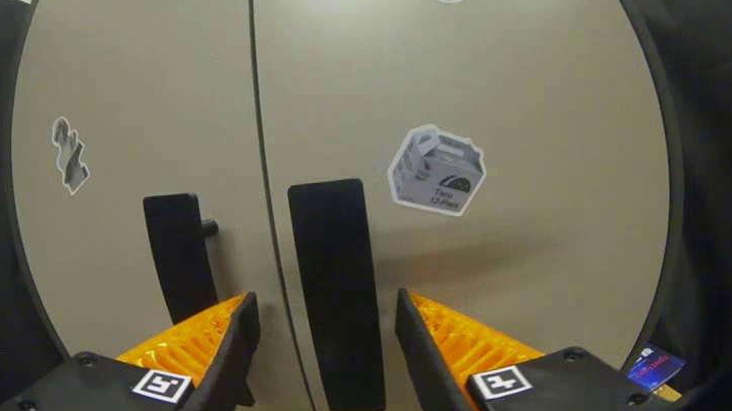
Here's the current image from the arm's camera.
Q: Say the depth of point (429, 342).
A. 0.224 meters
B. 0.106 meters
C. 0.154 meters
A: B. 0.106 meters
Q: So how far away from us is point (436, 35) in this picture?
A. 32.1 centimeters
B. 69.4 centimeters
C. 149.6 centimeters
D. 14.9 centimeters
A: D. 14.9 centimeters
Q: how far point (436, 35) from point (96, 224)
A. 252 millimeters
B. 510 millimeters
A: A. 252 millimeters
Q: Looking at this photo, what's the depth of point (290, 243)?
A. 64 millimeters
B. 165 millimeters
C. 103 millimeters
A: B. 165 millimeters
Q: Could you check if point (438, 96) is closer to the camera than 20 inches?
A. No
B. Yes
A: B. Yes
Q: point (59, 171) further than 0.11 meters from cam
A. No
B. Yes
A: B. Yes
